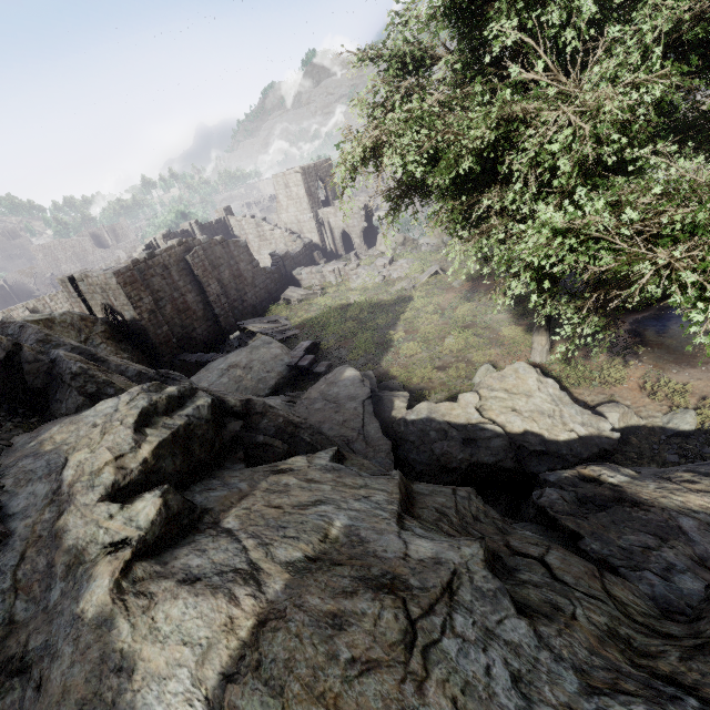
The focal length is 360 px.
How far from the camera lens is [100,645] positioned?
9.16 feet

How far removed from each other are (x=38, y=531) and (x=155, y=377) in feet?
19.4

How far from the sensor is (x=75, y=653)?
280cm

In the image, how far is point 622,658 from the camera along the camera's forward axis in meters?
2.49

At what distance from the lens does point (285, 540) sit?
3.43m

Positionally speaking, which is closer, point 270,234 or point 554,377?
point 554,377

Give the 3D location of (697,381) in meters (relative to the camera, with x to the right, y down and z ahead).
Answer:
(9.98, 0.76, 10.35)

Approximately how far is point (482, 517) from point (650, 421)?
8346 mm

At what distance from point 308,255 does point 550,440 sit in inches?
1250

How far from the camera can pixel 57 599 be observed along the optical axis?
131 inches

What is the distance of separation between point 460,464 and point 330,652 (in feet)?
23.1

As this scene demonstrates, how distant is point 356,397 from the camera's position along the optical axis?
12.2 metres

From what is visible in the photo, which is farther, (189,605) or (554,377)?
(554,377)

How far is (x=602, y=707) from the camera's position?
2156 mm

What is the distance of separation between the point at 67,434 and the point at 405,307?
1774 cm

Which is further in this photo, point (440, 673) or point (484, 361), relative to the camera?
point (484, 361)

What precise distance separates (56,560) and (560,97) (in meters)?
8.85

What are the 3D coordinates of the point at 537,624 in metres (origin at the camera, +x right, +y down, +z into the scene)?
(1.35, 2.00, 2.63)

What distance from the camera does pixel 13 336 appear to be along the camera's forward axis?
1178 centimetres

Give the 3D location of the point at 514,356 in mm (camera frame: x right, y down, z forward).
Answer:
(6278, 66, 14000)

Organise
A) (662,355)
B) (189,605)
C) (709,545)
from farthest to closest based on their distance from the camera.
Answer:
(662,355) > (709,545) > (189,605)

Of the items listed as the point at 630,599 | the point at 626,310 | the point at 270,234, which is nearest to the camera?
the point at 630,599

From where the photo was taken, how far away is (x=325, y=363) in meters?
18.1
